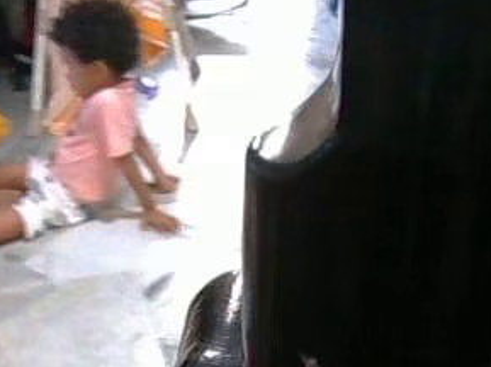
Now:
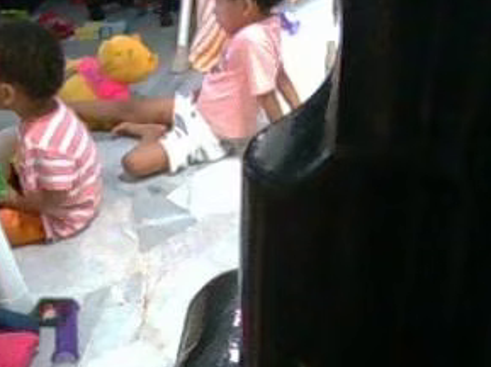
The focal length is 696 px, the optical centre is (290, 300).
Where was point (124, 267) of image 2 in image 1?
out of view
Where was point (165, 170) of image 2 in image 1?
[21, 236]
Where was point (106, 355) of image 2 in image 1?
out of view
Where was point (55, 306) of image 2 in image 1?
out of view
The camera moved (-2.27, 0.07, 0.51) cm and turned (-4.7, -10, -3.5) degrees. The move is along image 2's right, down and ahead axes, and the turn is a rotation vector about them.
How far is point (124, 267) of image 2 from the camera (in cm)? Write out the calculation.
Same point in image 1: out of view, so can't triangulate
Depth by eye ≈ 139.3 cm
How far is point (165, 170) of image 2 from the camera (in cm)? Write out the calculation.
Same point in image 1: (21, 236)
Lens distortion: small
Corrected for the turn = (21, 236) rotated by (4.7, 10, 3.5) degrees = (157, 170)
Shift in x = 157 - 165 = -8 px, too small to triangulate
Depth by eye ≈ 166.8 cm
